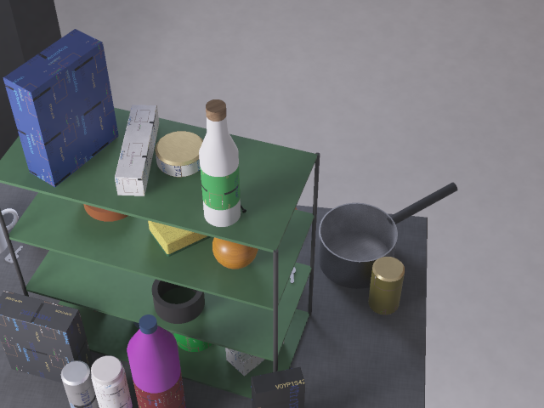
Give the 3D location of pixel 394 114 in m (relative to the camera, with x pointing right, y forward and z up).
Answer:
(0.492, 3.616, 0.359)

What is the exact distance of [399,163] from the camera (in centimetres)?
342.5

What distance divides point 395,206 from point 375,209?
4.237ft

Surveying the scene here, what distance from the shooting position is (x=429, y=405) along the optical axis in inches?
107.11

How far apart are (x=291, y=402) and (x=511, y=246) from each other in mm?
1705

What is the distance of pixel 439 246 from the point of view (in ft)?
10.32

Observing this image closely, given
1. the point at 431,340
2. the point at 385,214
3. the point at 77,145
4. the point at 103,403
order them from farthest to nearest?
1. the point at 431,340
2. the point at 385,214
3. the point at 103,403
4. the point at 77,145

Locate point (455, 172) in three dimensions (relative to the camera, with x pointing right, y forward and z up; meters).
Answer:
(0.687, 3.391, 0.116)

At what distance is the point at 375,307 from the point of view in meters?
1.91

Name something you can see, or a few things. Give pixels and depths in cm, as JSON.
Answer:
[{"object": "jar", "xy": [110, 383], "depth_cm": 164.9}]

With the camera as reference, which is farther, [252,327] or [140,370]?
[252,327]

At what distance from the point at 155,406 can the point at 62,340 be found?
0.705 feet

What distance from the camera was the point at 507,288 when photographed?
3.02 meters

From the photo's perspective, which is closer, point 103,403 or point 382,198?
point 103,403

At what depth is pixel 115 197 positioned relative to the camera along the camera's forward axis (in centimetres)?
150.3

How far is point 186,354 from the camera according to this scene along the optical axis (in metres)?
1.84

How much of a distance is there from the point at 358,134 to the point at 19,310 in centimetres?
207.0

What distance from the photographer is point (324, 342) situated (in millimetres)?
1869
